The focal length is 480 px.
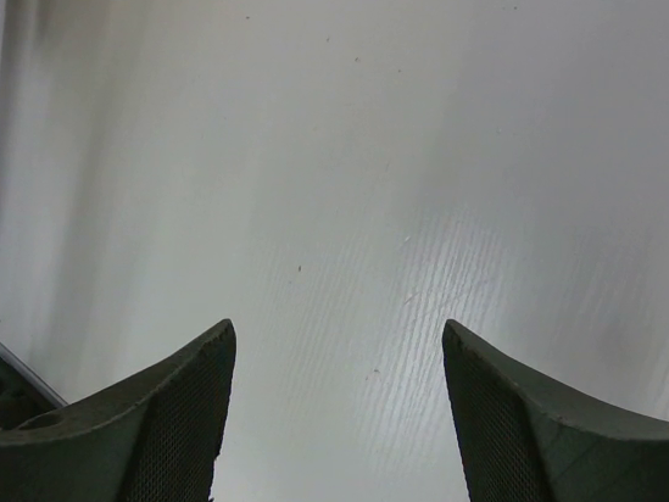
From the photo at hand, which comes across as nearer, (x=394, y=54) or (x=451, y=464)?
(x=451, y=464)

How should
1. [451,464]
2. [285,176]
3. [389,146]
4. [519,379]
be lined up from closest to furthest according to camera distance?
1. [519,379]
2. [451,464]
3. [389,146]
4. [285,176]

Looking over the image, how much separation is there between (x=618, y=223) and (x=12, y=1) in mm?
669

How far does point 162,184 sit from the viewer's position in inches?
15.46

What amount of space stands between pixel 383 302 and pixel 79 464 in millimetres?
224

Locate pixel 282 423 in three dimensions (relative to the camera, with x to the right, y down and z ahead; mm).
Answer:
(-34, 113, 310)

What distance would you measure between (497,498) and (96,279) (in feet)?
1.385

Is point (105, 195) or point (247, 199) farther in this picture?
point (105, 195)

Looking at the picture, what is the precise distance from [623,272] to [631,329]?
26 mm

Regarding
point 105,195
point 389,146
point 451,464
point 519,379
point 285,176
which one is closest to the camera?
point 519,379

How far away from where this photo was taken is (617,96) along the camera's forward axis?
22.0 centimetres

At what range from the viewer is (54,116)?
49.4 centimetres

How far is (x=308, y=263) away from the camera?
0.308 m

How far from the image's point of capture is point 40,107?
0.511 metres

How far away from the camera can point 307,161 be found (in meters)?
0.314

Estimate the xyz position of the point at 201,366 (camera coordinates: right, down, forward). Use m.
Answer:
(-0.031, 0.027, 0.113)

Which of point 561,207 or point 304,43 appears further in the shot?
point 304,43

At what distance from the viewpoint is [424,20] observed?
0.907ft

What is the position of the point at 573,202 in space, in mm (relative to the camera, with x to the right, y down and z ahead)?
(115, -23, 226)

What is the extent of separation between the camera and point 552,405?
80mm

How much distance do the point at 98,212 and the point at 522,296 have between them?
376mm

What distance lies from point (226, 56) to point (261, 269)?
0.166 meters

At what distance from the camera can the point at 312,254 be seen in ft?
1.007
